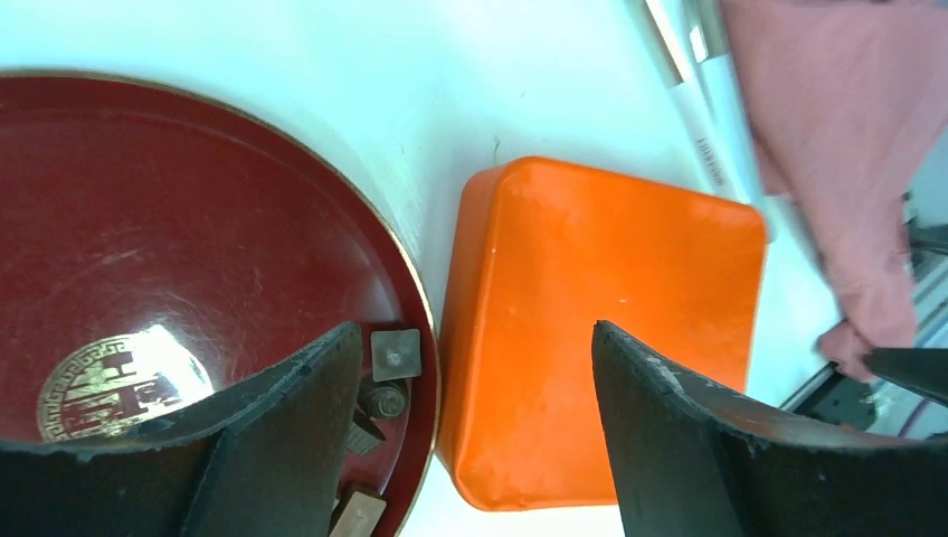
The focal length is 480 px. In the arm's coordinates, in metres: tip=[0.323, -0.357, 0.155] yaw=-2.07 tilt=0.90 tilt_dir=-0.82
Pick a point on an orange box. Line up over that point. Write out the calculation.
Orange box: pixel (590, 245)
Going straight down, the gripper lands at: (389, 294)
Gap right in the image ≈ 0.096 m
Gap up in the image ≈ 0.027 m
Image right, in the arm's axes = (cos(yaw), sin(yaw)) = (cos(-2.07), sin(-2.07)) = (-0.479, -0.878)
Image up, in the arm's axes = (-sin(yaw), cos(yaw)) = (0.878, -0.479)
Move = gap right * image right + gap up * image up = 0.096 * (-0.479, -0.878) + 0.027 * (0.878, -0.479) = (-0.022, -0.097) m
Goal = tip + move = (0.323, -0.357) + (-0.022, -0.097) = (0.301, -0.454) m
Length of the move = sqrt((-0.022)^2 + (-0.097)^2) = 0.099 m
Lined up before moving (within 0.02 m)? 0.099 >= 0.02, so no
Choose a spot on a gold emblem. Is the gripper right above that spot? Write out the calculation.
Gold emblem: pixel (133, 375)
Going straight down, the gripper lands at: (389, 294)
Gap right in the image ≈ -0.125 m
Gap up in the image ≈ -0.034 m
Image right, in the arm's axes = (cos(yaw), sin(yaw)) = (cos(-2.07), sin(-2.07)) = (-0.479, -0.878)
Image up, in the arm's axes = (-sin(yaw), cos(yaw)) = (0.878, -0.479)
Move = gap right * image right + gap up * image up = -0.125 * (-0.479, -0.878) + (-0.034) * (0.878, -0.479) = (0.030, 0.126) m
Goal = tip + move = (0.323, -0.357) + (0.030, 0.126) = (0.353, -0.231) m
Length of the move = sqrt(0.030^2 + 0.126^2) = 0.130 m
Lined up (within 0.02 m)? 0.130 >= 0.02, so no
